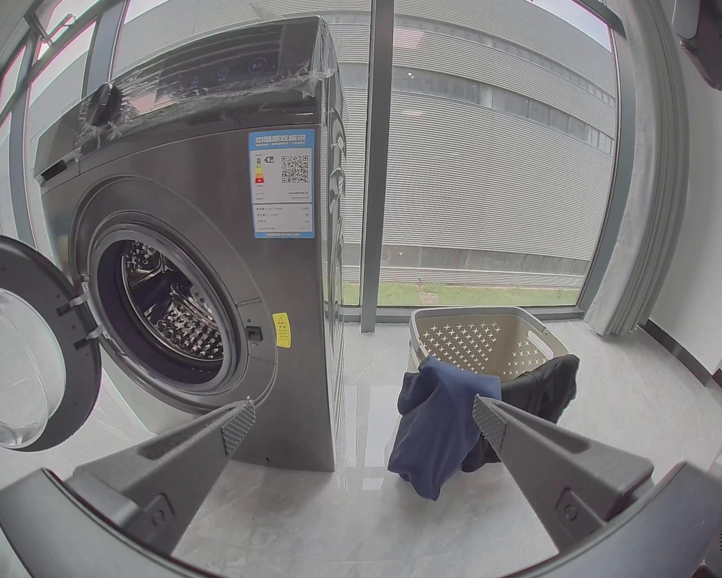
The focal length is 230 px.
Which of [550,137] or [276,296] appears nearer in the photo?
[276,296]

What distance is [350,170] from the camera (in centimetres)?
84.7

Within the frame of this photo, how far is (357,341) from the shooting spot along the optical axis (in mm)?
1023

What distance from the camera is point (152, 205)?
0.728 feet

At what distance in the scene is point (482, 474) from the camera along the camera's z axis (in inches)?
19.22

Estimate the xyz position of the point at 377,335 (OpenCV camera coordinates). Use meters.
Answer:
(0.074, 0.217, 1.065)

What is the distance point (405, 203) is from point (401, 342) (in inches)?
24.12

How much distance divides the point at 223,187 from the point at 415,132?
0.88 metres

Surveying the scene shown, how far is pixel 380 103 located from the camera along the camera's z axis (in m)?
0.67

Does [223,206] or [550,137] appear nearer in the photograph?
[223,206]

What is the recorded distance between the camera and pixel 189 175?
0.20 metres

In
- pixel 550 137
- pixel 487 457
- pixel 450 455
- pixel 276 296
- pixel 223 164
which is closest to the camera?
pixel 223 164

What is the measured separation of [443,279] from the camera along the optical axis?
1.15m

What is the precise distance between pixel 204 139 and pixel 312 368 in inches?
12.32

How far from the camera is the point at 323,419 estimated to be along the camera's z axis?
0.38 meters

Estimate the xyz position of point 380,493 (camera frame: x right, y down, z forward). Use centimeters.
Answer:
(4.9, 51.0, 46.5)

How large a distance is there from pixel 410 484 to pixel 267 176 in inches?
27.80

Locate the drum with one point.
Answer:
[166,313]
